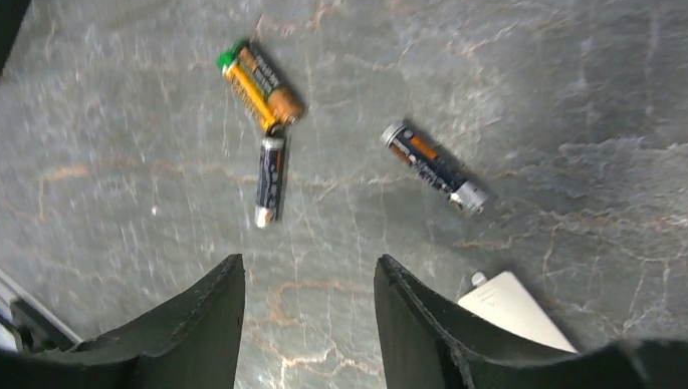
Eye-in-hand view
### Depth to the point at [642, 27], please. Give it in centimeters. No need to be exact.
Approximately 12 centimeters.

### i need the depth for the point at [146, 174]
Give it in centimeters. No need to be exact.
Approximately 26 centimeters.

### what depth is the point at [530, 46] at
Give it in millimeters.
Approximately 136 millimeters.

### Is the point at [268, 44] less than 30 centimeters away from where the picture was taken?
Yes.

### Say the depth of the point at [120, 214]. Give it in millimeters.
Approximately 283 millimeters.

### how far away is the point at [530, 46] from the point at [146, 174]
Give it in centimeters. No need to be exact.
Approximately 22 centimeters.

